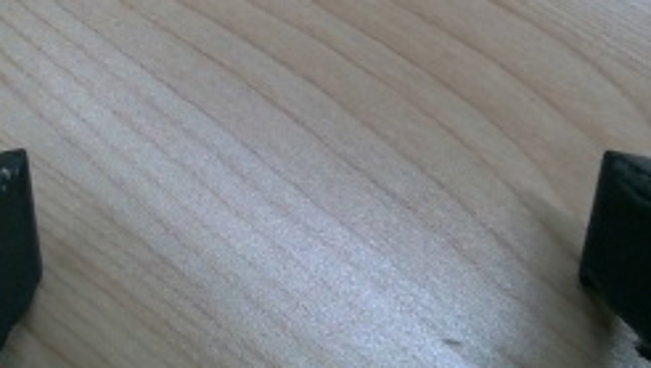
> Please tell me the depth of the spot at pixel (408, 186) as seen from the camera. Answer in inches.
4.2
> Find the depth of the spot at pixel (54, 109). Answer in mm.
106
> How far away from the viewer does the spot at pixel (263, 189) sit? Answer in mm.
104
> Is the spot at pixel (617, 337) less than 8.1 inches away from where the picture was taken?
yes
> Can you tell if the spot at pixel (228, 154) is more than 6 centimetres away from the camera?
yes
